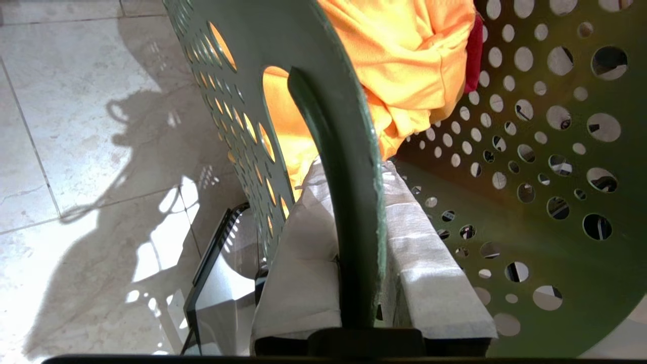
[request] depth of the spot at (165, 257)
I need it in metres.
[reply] 0.670 m
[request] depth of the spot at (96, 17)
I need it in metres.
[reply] 0.641 m
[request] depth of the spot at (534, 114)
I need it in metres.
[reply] 0.209 m
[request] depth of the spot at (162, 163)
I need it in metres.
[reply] 0.677 m
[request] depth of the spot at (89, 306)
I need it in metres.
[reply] 0.613 m
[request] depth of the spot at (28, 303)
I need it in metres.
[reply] 0.577 m
